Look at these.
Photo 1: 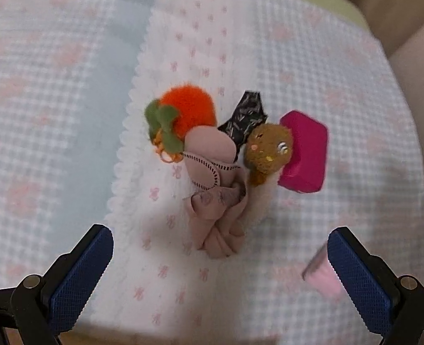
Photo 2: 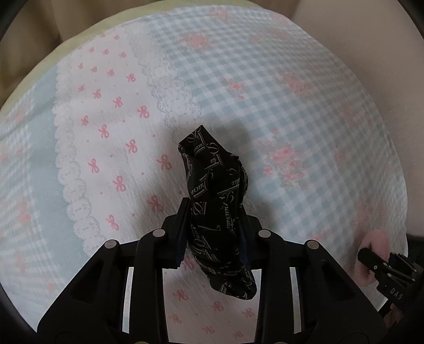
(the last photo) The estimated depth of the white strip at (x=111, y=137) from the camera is 12.5 cm.
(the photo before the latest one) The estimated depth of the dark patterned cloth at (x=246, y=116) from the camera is 29.8 cm.
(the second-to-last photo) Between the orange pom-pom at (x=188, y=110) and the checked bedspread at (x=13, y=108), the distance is 25.4 cm.
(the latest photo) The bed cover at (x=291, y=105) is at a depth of 15.4 cm.
